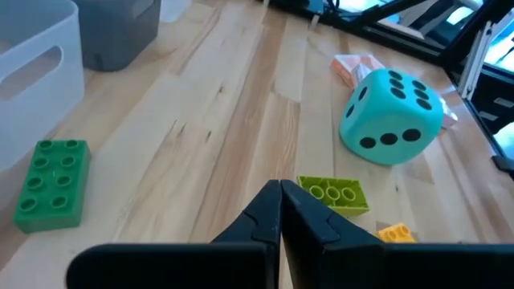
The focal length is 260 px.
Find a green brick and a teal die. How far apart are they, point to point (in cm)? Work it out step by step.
Green brick: at (50, 184), depth ~ 17.5 cm
Teal die: at (391, 116), depth ~ 25.7 cm
Offset in the image plane ~ 27.9 cm
Depth offset = 25.7 - 17.5 = 8.2 cm
Total distance = sqrt(offset in the image plane**2 + depth offset**2) = sqrt(27.9**2 + 8.2**2) = 29.1 cm
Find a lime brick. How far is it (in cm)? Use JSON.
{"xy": [333, 195], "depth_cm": 23.7}
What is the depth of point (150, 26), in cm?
32.6
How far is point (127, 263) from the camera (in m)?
0.035
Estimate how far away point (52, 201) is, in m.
0.165
